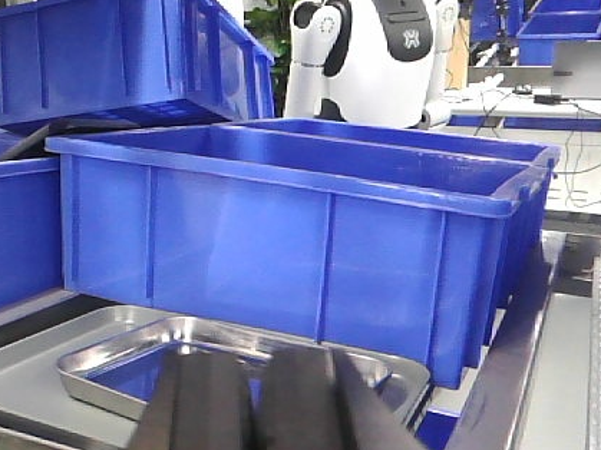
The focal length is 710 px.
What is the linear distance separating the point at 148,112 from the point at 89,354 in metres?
0.494

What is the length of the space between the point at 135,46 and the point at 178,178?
1.242 feet

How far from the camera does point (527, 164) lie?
90.6 centimetres

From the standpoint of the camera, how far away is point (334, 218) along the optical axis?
2.101 feet

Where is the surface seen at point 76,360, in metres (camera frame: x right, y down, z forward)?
(-0.198, 0.120, 0.620)

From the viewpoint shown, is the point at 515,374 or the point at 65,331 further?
the point at 65,331

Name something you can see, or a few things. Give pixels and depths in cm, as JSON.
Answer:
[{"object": "big tray", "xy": [13, 381], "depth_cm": 59.6}]

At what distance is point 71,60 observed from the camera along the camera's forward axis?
1.025 meters

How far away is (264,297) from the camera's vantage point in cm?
68.7

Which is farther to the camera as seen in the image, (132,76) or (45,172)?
(132,76)

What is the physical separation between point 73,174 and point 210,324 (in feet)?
0.737

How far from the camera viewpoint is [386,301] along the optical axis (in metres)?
0.640

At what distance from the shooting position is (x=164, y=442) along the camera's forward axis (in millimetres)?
93

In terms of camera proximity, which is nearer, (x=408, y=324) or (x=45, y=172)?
(x=408, y=324)

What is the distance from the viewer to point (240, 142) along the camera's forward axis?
1.031 metres

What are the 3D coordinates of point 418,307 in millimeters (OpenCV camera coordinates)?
(101, 72, 630)

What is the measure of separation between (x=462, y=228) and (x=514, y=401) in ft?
0.469

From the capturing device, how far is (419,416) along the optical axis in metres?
0.549
